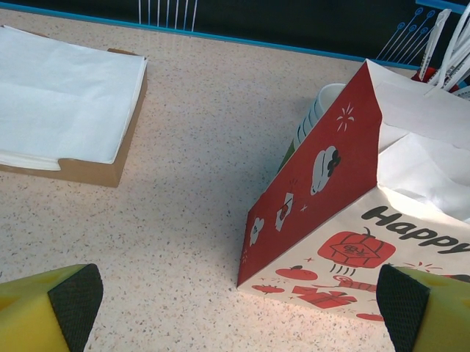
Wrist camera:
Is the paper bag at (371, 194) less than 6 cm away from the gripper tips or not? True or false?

false

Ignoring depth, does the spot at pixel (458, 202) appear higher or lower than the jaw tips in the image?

higher

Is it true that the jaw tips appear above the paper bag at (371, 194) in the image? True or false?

false

